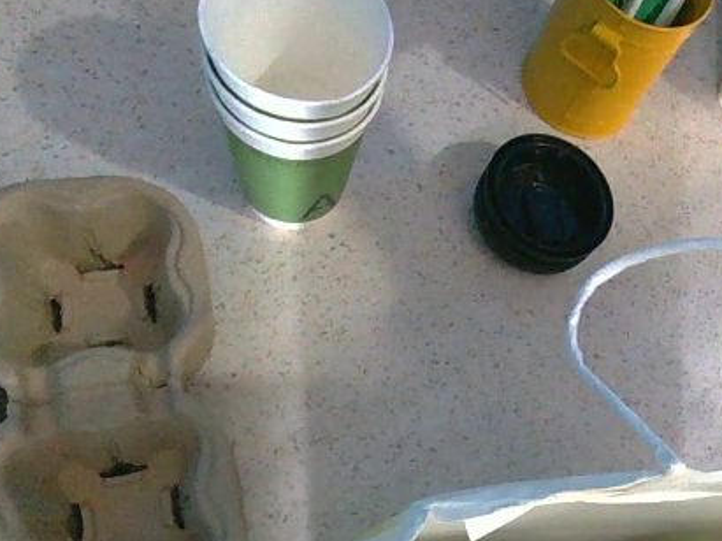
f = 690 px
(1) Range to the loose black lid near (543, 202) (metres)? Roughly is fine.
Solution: The depth is 0.46 metres.
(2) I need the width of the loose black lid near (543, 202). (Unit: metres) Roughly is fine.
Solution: Probably around 0.09 metres.
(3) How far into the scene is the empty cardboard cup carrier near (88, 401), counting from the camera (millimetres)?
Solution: It's 301 millimetres away.
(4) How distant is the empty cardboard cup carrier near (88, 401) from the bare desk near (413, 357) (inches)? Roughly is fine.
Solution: 7 inches
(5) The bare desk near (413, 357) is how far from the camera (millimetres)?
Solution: Roughly 431 millimetres.
